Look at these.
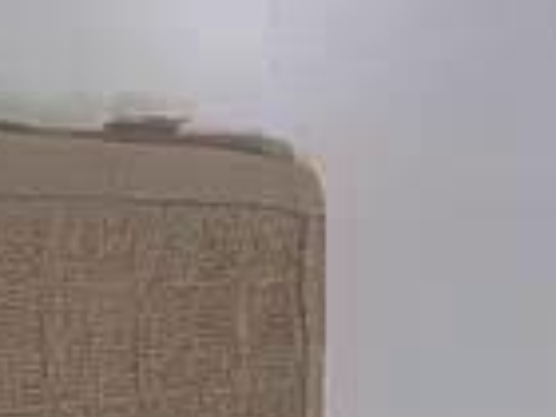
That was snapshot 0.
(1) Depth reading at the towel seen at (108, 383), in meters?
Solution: 0.242 m
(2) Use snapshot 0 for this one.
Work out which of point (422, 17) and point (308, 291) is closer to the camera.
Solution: point (308, 291)
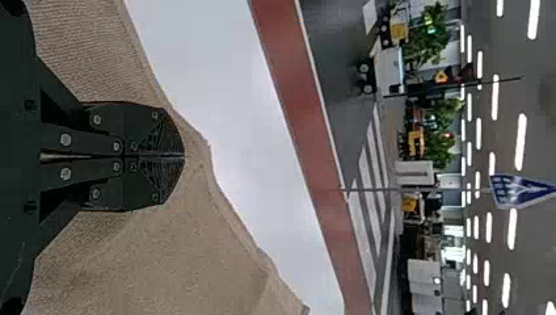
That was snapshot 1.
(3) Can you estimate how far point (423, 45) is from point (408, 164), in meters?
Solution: 3.354 m
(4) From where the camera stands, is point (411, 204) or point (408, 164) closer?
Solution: point (408, 164)
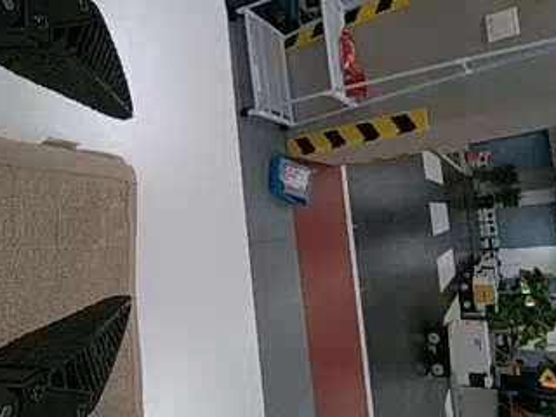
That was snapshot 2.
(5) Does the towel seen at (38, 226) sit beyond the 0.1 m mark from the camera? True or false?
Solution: true
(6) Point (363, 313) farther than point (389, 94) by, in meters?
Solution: 1.209 m
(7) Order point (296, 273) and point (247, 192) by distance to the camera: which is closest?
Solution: point (247, 192)
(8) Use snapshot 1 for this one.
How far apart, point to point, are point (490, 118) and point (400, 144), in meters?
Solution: 2.419 m
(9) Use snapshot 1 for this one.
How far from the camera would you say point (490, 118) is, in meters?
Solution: 7.765 m
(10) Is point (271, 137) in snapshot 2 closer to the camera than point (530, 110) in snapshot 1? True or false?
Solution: true
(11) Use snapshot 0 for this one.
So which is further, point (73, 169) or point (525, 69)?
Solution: point (525, 69)
